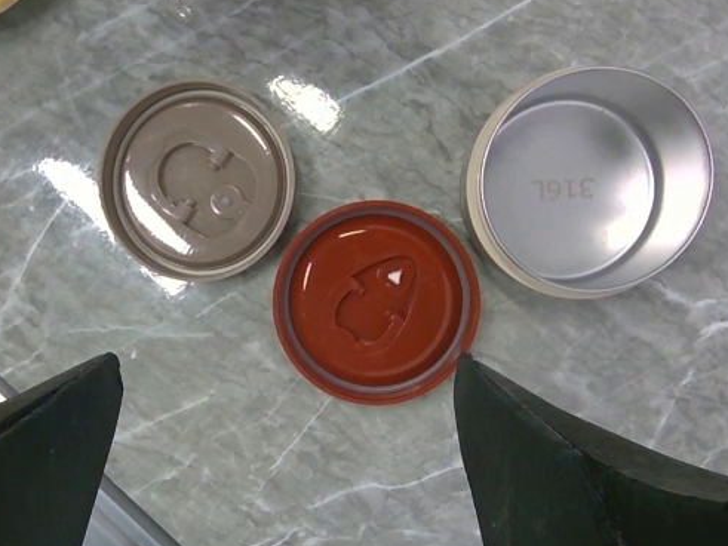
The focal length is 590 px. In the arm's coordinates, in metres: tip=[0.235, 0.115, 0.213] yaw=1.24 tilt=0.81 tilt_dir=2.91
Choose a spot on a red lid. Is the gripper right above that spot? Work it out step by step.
Red lid: at (377, 294)
Going straight down, the gripper lands at: (335, 306)
Gap right in the image ≈ 0.024 m
Gap up in the image ≈ 0.006 m
Image right, in the arm's axes = (cos(yaw), sin(yaw)) = (cos(1.24), sin(1.24)) = (0.325, 0.946)
Image up, in the arm's axes = (-sin(yaw), cos(yaw)) = (-0.946, 0.325)
Move = gap right * image right + gap up * image up = 0.024 * (0.325, 0.946) + 0.006 * (-0.946, 0.325) = (0.002, 0.025) m
New position = tip + move = (0.235, 0.115) + (0.002, 0.025) = (0.237, 0.140) m
Distance to move = sqrt(0.002^2 + 0.025^2) = 0.025 m
Lined up (within 0.02 m)? 0.025 >= 0.02, so no
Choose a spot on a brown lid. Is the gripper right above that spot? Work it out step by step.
Brown lid: at (199, 181)
Going straight down, the gripper lands at: (335, 306)
Gap right in the image ≈ -0.083 m
Gap up in the image ≈ 0.074 m
Image right, in the arm's axes = (cos(yaw), sin(yaw)) = (cos(1.24), sin(1.24)) = (0.325, 0.946)
Image up, in the arm's axes = (-sin(yaw), cos(yaw)) = (-0.946, 0.325)
Move = gap right * image right + gap up * image up = -0.083 * (0.325, 0.946) + 0.074 * (-0.946, 0.325) = (-0.097, -0.054) m
New position = tip + move = (0.235, 0.115) + (-0.097, -0.054) = (0.138, 0.061) m
Distance to move = sqrt((-0.097)^2 + (-0.054)^2) = 0.111 m
Lined up (within 0.02 m)? 0.111 >= 0.02, so no
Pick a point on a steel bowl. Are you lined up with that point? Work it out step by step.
Steel bowl: at (592, 171)
Going straight down, the gripper lands at: (335, 306)
Gap right in the image ≈ 0.143 m
Gap up in the image ≈ 0.077 m
Image right, in the arm's axes = (cos(yaw), sin(yaw)) = (cos(1.24), sin(1.24)) = (0.325, 0.946)
Image up, in the arm's axes = (-sin(yaw), cos(yaw)) = (-0.946, 0.325)
Move = gap right * image right + gap up * image up = 0.143 * (0.325, 0.946) + 0.077 * (-0.946, 0.325) = (-0.026, 0.160) m
New position = tip + move = (0.235, 0.115) + (-0.026, 0.160) = (0.209, 0.275) m
Distance to move = sqrt((-0.026)^2 + 0.160^2) = 0.162 m
Lined up (within 0.02 m)? 0.162 >= 0.02, so no
